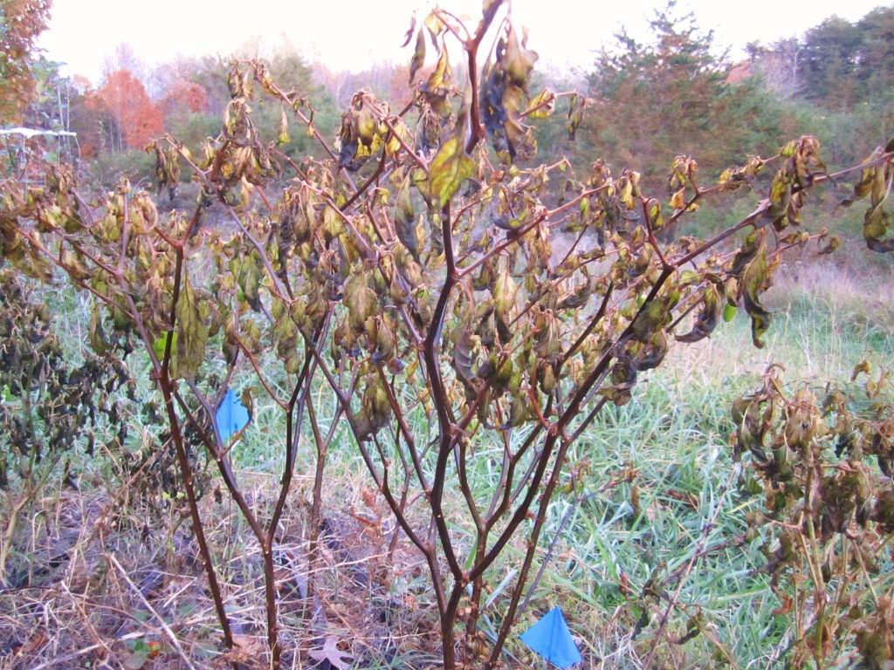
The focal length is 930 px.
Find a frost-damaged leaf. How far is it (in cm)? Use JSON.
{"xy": [753, 293], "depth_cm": 97.9}
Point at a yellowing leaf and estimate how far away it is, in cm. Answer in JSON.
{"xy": [189, 333], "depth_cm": 107.9}
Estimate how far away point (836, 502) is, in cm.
113.0
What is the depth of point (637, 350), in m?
1.062
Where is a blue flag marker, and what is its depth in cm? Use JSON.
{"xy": [231, 416], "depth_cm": 150.7}
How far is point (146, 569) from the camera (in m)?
1.602
